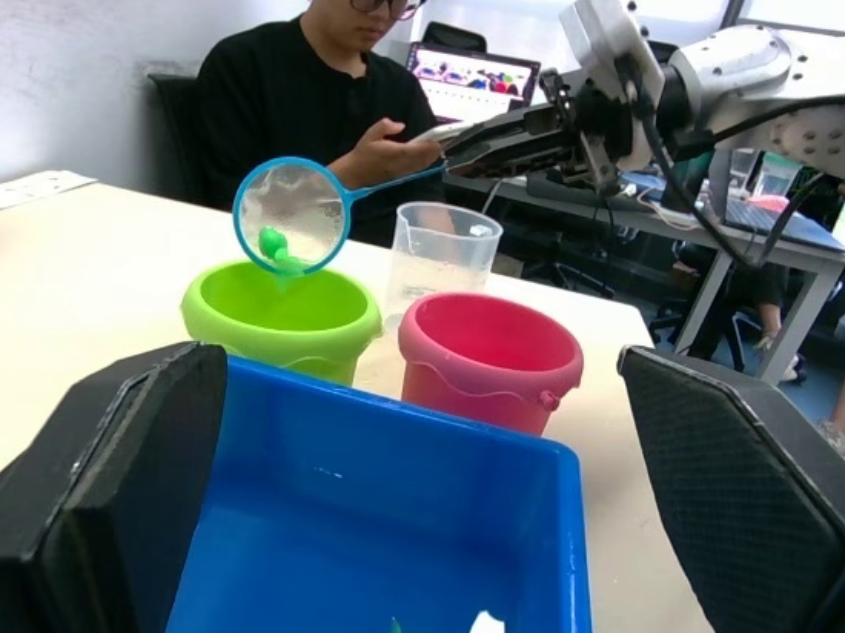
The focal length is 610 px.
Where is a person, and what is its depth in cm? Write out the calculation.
Pixel: (334, 91)
Endpoints: (195, 84), (420, 84)
Span in pixels = 420 − 195 = 225 px
Actual span ≈ 40.3 cm
Depth = focal length × actual span ÷ span in pixels = 610 × 40.3 ÷ 225 = 109.3 cm
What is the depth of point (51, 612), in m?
0.053
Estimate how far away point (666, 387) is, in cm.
8.3
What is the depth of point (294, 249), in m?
0.379
